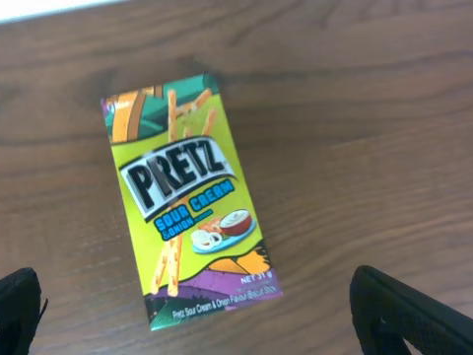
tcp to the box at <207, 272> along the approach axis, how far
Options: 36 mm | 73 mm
73 mm
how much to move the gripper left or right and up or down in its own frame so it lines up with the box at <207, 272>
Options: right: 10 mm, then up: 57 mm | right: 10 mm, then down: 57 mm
right: 10 mm, then down: 57 mm
